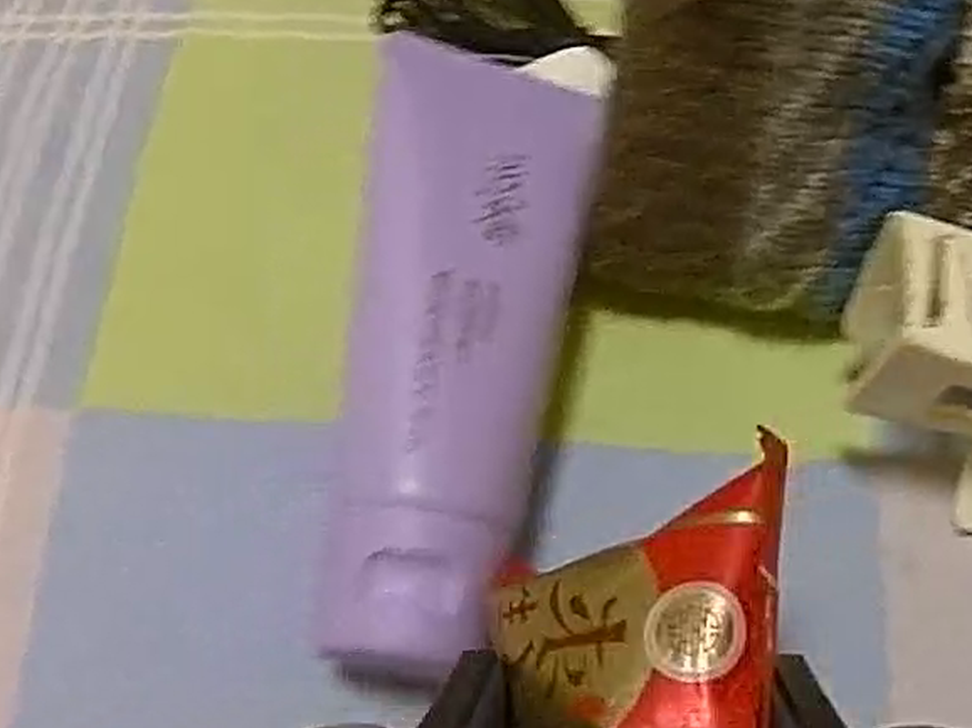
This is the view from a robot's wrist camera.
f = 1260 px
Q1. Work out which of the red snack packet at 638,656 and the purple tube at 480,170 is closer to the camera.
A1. The red snack packet.

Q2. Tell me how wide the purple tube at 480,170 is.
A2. 3.3 centimetres.

